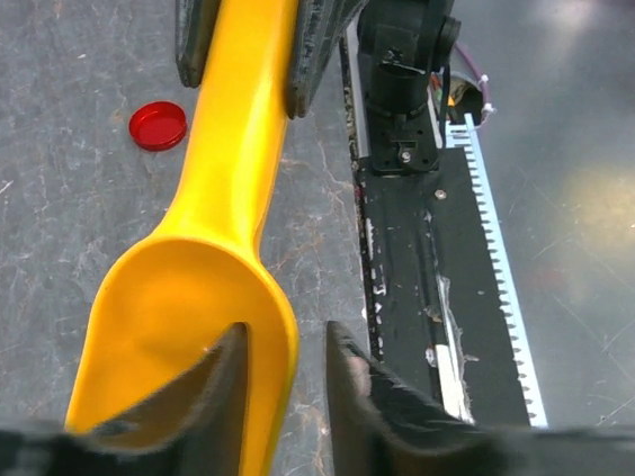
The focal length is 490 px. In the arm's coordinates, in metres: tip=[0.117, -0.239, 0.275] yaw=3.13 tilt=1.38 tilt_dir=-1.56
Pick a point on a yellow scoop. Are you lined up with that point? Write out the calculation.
Yellow scoop: at (189, 284)
Spot straight below the gripper: (285, 332)
Error right in the image ≈ -0.023 m
Error up in the image ≈ 0.004 m
Image right, in the arm's axes = (cos(yaw), sin(yaw)) = (cos(3.13), sin(3.13)) = (-1.000, 0.012)
Image up, in the arm's axes = (-sin(yaw), cos(yaw)) = (-0.012, -1.000)
Move = error right * image right + error up * image up = -0.023 * (-1.000, 0.012) + 0.004 * (-0.012, -1.000) = (0.023, -0.004) m
Goal = tip + move = (0.117, -0.239) + (0.023, -0.004) = (0.140, -0.243) m
Length of the move = sqrt(0.023^2 + (-0.004)^2) = 0.023 m
Lined up (within 0.02 m)? 0.023 >= 0.02, so no
